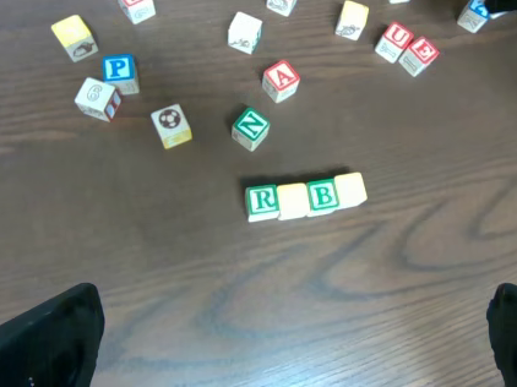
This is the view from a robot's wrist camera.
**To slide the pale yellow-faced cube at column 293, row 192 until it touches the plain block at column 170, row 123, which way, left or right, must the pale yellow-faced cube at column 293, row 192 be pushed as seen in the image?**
Left.

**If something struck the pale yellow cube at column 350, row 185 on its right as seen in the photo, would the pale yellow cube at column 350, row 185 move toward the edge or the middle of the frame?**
The middle.

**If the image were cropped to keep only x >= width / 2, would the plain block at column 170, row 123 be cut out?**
Yes.

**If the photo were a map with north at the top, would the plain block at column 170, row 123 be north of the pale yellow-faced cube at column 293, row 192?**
Yes.

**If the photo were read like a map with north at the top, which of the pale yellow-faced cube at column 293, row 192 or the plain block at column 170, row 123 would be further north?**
The plain block.

